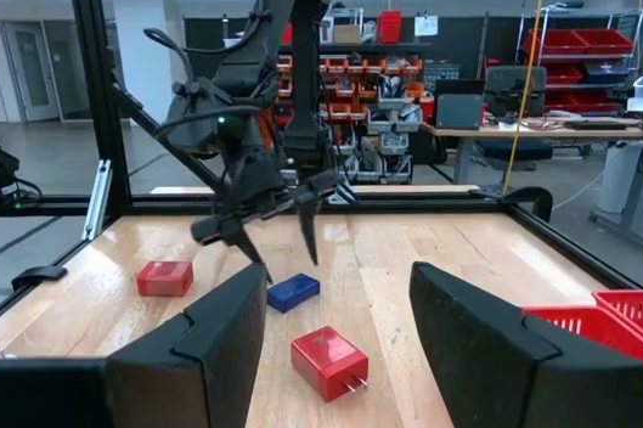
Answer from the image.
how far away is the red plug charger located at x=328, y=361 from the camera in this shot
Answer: That's 32.9 cm.
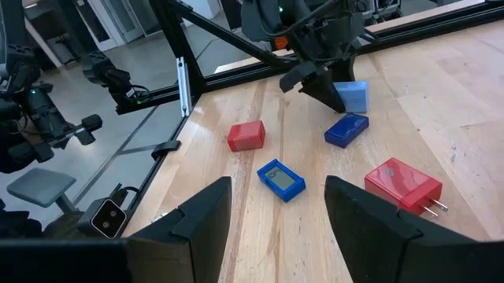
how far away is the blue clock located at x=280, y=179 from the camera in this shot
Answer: That's 33.3 cm.
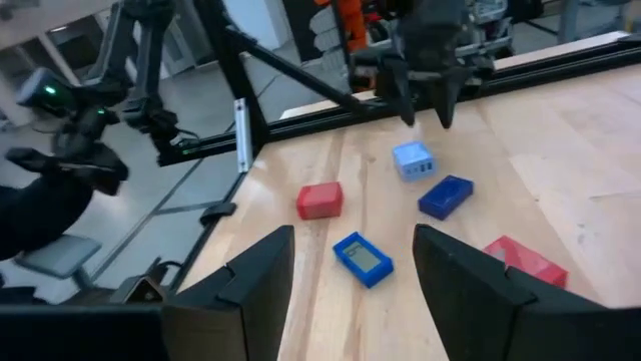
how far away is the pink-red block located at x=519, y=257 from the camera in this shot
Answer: That's 26.5 cm.
